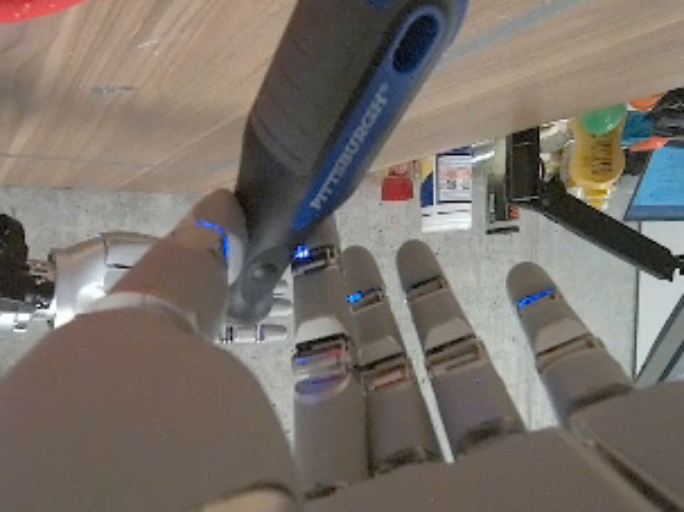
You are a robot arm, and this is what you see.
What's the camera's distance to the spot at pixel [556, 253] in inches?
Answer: 70.5 inches
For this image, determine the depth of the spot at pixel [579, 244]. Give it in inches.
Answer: 74.0 inches
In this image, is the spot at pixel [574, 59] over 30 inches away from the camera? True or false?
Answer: False
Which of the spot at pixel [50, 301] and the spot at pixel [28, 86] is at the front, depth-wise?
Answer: The spot at pixel [50, 301]
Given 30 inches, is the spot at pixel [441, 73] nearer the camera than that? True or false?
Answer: True
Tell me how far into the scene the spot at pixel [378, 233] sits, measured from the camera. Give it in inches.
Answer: 49.9 inches
